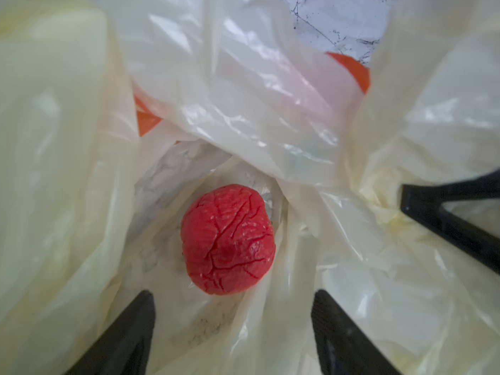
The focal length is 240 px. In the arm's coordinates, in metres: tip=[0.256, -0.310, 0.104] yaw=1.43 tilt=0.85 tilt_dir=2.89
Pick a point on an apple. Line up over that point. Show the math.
Apple: pixel (226, 239)
Where the gripper would land: (219, 290)
Error right in the image ~ 0.003 m
Error up in the image ~ 0.026 m
Image right, in the arm's axes = (cos(yaw), sin(yaw)) = (cos(1.43), sin(1.43)) = (0.140, 0.990)
Image up, in the arm's axes = (-sin(yaw), cos(yaw)) = (-0.990, 0.140)
Move = error right * image right + error up * image up = 0.003 * (0.140, 0.990) + 0.026 * (-0.990, 0.140) = (-0.025, 0.007) m
Goal = tip + move = (0.256, -0.310) + (-0.025, 0.007) = (0.231, -0.303) m
Length of the move = sqrt((-0.025)**2 + 0.007**2) = 0.026 m
Lined up to begin with (within 0.02 m)? 0.026 >= 0.02, so no
